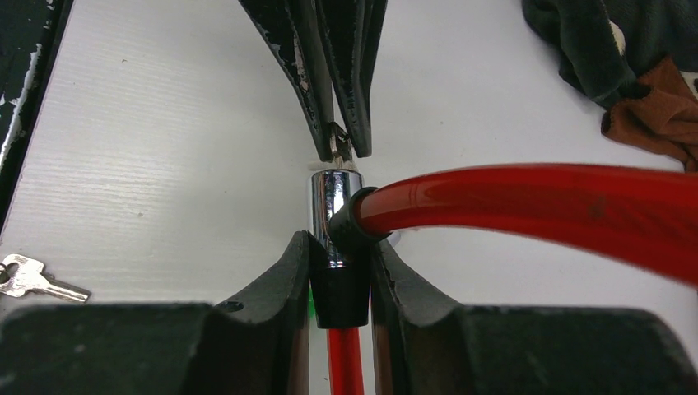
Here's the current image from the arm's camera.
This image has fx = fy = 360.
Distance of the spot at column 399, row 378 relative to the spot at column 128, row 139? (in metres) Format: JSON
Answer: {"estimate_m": 0.210}
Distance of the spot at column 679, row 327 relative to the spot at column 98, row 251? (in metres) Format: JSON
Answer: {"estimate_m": 0.487}
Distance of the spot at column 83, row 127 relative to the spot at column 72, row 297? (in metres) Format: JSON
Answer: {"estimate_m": 0.094}
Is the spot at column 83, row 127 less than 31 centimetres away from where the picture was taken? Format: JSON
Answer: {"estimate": true}
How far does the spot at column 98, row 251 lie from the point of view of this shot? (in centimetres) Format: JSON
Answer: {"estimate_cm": 18.8}
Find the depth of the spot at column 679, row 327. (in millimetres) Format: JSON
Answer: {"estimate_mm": 341}
